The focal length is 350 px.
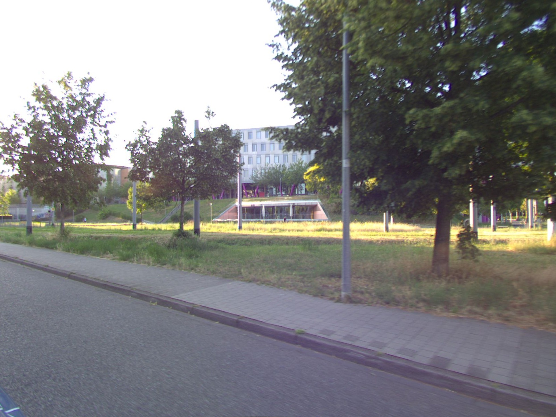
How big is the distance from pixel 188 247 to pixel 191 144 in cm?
423

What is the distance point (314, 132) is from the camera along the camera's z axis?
6887 millimetres

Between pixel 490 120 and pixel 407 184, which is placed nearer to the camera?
pixel 490 120

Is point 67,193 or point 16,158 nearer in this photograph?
point 16,158

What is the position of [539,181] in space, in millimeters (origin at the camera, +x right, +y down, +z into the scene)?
(4061, -413, 5637)

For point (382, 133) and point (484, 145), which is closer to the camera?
point (484, 145)

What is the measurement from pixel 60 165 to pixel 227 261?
1164cm

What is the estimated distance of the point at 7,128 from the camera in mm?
15220

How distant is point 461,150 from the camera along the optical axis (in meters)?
5.37

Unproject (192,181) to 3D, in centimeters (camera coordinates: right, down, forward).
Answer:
(-400, -122, 1601)

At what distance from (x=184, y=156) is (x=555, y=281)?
11.8m

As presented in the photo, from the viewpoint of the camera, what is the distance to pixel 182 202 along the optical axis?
47.9 feet

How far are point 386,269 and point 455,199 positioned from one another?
2807 mm

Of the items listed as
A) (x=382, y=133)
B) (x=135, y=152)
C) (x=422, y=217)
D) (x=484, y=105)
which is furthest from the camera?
(x=135, y=152)

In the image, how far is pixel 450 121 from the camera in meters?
4.97

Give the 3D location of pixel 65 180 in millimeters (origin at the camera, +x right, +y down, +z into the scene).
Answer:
(-9967, -1259, 15727)

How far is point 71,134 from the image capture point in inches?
647

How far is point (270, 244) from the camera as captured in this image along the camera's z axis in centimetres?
1748

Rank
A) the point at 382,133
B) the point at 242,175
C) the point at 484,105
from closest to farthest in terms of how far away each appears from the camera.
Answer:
1. the point at 484,105
2. the point at 382,133
3. the point at 242,175

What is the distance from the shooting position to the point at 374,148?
635 cm

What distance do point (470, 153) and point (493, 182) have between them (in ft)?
4.75

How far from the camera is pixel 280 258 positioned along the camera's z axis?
1192 centimetres

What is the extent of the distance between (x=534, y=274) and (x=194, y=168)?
12702mm
